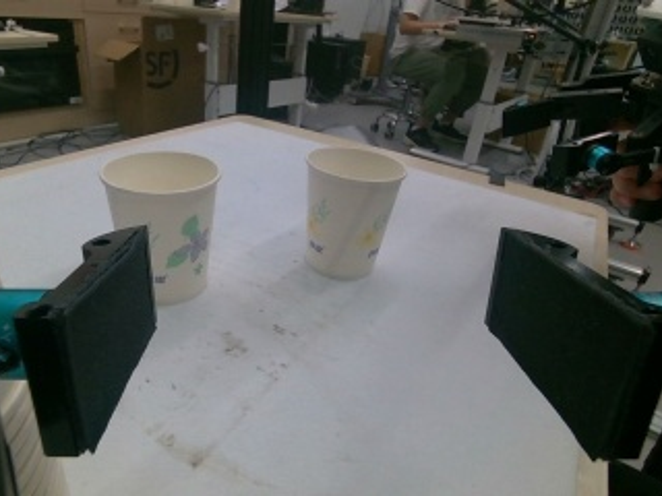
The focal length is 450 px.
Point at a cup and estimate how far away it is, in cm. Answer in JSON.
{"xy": [172, 174], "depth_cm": 30.2}
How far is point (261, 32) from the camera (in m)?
1.386
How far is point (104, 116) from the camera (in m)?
2.817
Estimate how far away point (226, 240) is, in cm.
36.7
